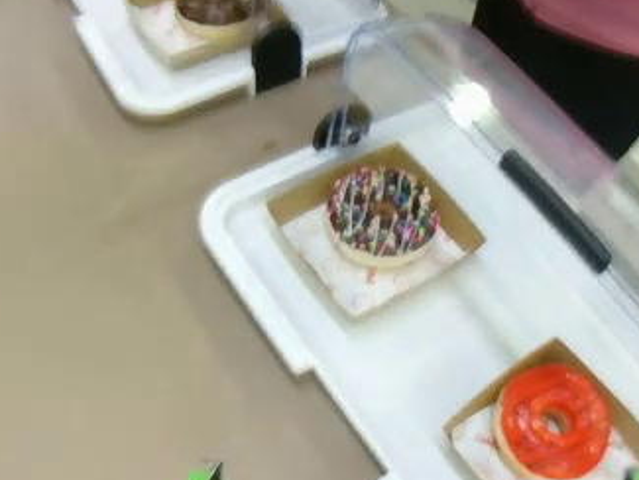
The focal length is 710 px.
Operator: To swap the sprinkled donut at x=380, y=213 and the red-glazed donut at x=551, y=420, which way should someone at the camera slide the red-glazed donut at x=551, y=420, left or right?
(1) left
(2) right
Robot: 1
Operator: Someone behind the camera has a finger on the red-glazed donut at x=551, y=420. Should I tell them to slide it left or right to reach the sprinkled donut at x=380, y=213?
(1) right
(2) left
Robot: 2
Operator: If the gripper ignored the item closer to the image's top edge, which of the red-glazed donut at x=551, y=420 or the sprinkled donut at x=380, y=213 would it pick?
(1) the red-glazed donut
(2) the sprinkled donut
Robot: 1
